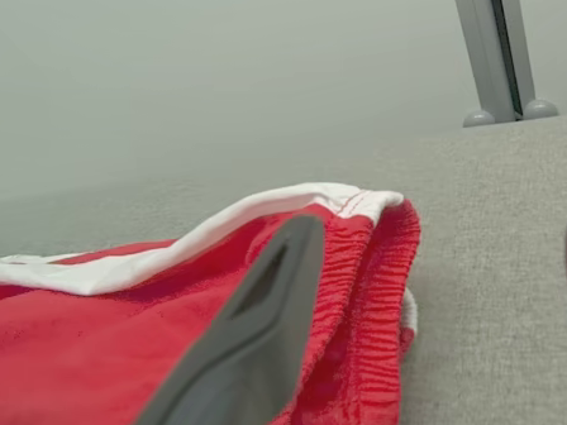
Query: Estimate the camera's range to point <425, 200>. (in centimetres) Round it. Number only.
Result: 32
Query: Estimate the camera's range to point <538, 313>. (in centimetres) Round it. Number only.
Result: 22
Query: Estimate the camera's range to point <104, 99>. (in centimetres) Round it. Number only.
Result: 88
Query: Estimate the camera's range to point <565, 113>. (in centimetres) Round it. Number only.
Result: 64
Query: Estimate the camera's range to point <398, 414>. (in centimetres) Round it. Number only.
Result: 21
